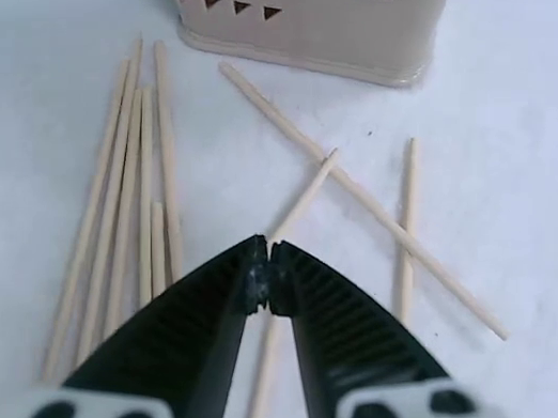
1. Please tell me whether the spot at (x=309, y=76) or the basket located at (x=299, y=1) is farther from the camera.
(A) the basket located at (x=299, y=1)
(B) the spot at (x=309, y=76)
B
2. Let me know the depth of the spot at (x=52, y=303).
(A) 0.228 m
(B) 0.162 m
A
3. Camera-to-spot at (x=1, y=245) range?
(A) 0.240 m
(B) 0.126 m
A
4. Relative to the camera, is the spot at (x=537, y=252) farther off than the spot at (x=164, y=104)?
(A) Yes
(B) No
B
